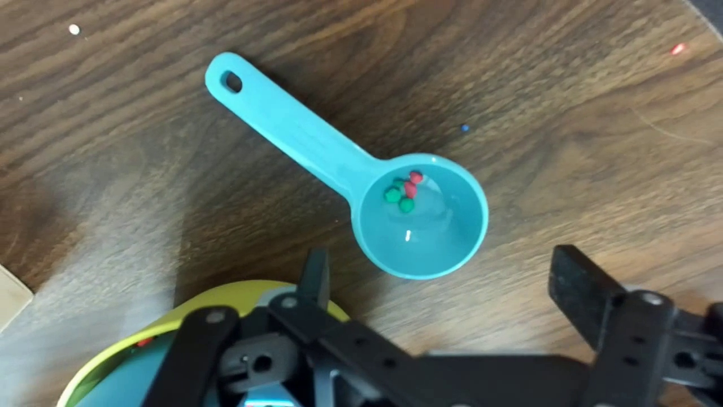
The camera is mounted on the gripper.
| the teal scoop seen at (x=361, y=176) camera range | 18 cm |
| depth at the surface at (x=106, y=50) | 18 cm |
| distance between the surface at (x=106, y=50) and the teal scoop seen at (x=361, y=176) | 12 cm |
| measured depth of the surface at (x=208, y=273) | 24 cm |
| distance camera to the surface at (x=61, y=175) | 20 cm |
| farther from viewpoint the surface at (x=475, y=207) vs the surface at (x=541, y=247) | The surface at (x=541, y=247) |
| true distance the surface at (x=61, y=175) to the surface at (x=628, y=162) | 29 cm |
| sensor-to-surface at (x=316, y=144) distance | 18 cm |
